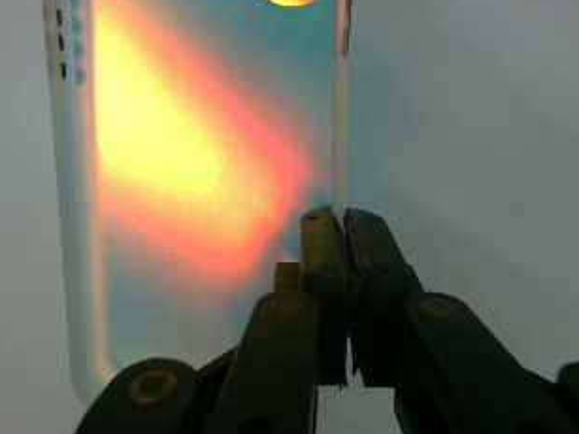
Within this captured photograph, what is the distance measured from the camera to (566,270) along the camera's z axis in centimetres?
13.0

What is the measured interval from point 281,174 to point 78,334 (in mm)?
89

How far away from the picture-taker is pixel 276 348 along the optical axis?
60 mm

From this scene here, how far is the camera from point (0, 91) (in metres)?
0.150

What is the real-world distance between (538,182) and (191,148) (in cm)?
11.2

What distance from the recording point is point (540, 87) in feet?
0.429

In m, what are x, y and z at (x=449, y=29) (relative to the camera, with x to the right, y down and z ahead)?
(0.053, -0.062, 0.134)

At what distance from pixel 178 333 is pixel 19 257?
0.219 ft

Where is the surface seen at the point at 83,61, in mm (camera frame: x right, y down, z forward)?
(-62, -47, 125)

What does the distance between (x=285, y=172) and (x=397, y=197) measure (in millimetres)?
40

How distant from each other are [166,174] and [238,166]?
2.3 centimetres

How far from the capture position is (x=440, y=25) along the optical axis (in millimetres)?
134

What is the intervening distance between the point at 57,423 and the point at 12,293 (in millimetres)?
49

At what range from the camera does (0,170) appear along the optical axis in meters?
0.150

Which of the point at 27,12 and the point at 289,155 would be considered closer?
the point at 289,155

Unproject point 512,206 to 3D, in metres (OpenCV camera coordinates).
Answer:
(0.073, -0.003, 0.132)

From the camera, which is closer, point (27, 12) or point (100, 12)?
point (100, 12)

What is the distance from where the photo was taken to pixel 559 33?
0.130 m

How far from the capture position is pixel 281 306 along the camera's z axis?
7.1 cm

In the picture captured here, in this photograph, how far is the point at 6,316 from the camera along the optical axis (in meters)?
0.150
